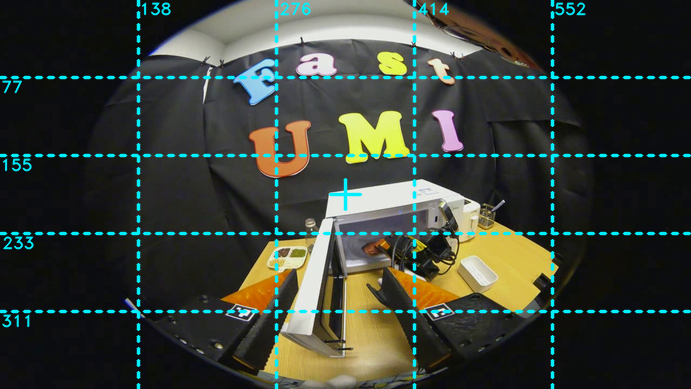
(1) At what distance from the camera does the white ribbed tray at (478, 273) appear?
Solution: About 14.5 inches.
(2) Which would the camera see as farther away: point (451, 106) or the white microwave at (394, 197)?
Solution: Point (451, 106).
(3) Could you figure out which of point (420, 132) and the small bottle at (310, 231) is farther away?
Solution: Point (420, 132).
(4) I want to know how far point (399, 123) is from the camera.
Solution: About 33.2 inches.
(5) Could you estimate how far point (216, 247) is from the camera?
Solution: About 25.9 inches.
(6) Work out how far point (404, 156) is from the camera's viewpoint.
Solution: About 34.7 inches.
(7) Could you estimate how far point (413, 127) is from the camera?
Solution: About 33.4 inches.
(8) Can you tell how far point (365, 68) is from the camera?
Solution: About 28.9 inches.
